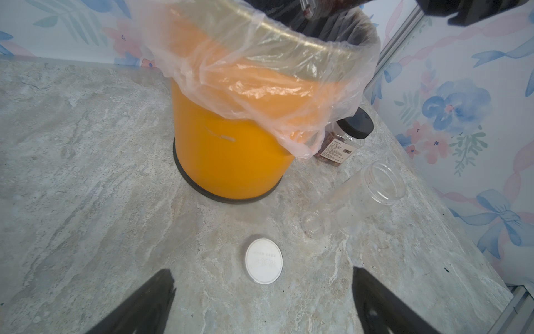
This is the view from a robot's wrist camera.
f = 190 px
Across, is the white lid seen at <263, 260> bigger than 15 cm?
nope
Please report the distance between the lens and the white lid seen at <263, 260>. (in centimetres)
29.2 cm
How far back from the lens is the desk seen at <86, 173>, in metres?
0.287 m
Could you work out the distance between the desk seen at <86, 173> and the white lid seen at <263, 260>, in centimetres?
30.1 cm
